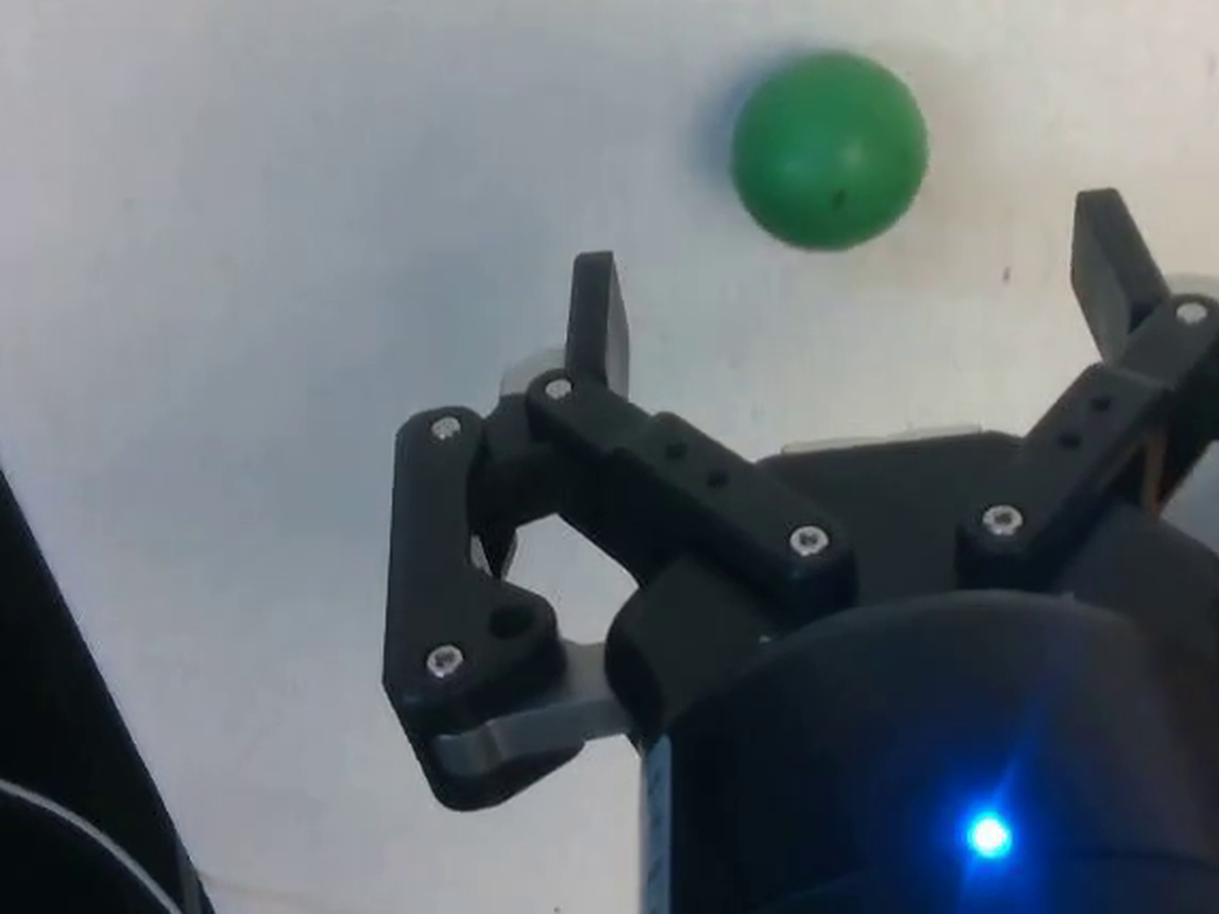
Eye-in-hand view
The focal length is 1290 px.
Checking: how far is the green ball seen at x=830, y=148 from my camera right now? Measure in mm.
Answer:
~277 millimetres
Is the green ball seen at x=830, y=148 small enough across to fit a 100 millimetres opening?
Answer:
Yes
